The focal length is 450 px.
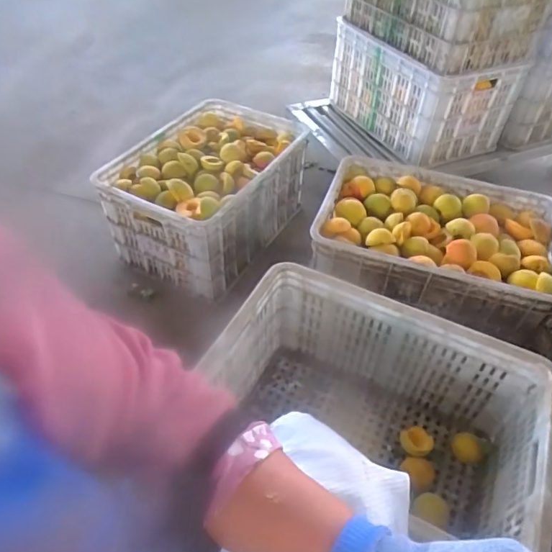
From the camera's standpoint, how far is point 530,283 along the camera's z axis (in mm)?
865

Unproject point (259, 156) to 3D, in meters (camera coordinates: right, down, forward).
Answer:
(-0.043, -0.307, 1.167)

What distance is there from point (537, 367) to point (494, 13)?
94.8 cm

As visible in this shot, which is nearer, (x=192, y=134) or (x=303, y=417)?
(x=303, y=417)

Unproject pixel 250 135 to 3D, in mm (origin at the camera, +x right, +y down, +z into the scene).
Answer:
(-69, -386, 1250)

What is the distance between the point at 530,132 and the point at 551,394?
1.014 metres

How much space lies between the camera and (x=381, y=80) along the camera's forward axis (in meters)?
1.422

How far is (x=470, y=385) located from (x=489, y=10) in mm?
967

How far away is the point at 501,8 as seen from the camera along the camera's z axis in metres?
1.152

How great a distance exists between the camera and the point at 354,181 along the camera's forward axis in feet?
3.628

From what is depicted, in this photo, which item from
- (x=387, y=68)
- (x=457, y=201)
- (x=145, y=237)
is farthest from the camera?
(x=387, y=68)

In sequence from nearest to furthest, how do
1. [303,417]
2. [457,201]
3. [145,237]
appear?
[303,417], [457,201], [145,237]

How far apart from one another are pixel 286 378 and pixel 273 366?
0.160 ft

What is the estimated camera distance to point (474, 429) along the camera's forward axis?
84.7 centimetres

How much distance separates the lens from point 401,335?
2.866 ft

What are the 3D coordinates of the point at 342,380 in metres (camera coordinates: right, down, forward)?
(0.150, 0.236, 1.029)

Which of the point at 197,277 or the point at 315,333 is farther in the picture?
the point at 197,277

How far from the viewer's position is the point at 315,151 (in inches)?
61.35

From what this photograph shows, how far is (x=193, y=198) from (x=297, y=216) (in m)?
0.471

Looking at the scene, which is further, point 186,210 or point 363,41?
point 363,41

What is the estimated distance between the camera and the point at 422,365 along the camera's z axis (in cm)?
89.3

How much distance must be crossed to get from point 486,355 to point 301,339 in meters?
0.386

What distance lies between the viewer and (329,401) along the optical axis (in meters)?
0.995
